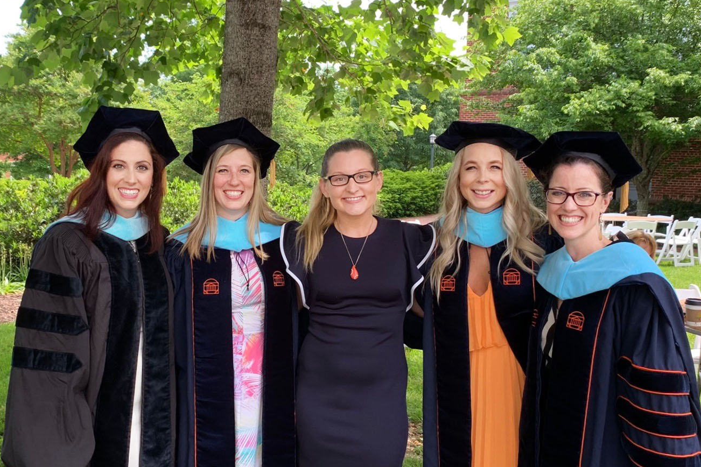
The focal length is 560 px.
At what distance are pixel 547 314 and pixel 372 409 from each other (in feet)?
2.76

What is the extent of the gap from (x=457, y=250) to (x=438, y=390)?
2.12 feet

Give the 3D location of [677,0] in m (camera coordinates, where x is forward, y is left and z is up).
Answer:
(15.26, -8.98, 6.41)

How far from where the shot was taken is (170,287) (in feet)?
7.95

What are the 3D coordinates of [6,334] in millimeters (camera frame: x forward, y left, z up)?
(6010, 3722, -1097)

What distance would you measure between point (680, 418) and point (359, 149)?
5.33 ft

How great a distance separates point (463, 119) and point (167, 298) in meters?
18.9

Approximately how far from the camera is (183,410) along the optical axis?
2.48m

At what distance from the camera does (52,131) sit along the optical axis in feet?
59.0

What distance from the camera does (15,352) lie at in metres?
2.06

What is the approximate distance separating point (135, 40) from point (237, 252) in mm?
2605

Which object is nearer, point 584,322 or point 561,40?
point 584,322

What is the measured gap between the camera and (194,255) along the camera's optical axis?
248 centimetres

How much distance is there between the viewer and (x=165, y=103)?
1836 cm

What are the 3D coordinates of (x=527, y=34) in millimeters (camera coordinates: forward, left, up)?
(16603, -5298, 5958)

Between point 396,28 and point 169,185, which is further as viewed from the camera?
point 169,185

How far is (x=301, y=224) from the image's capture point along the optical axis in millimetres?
2804

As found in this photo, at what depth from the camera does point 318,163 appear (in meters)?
22.7

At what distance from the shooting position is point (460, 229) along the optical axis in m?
2.56

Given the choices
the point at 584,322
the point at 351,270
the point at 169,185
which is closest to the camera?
the point at 584,322

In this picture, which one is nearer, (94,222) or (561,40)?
(94,222)

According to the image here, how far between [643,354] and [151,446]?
193 centimetres

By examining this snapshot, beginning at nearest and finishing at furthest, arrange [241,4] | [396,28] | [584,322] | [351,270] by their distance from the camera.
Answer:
1. [584,322]
2. [351,270]
3. [241,4]
4. [396,28]
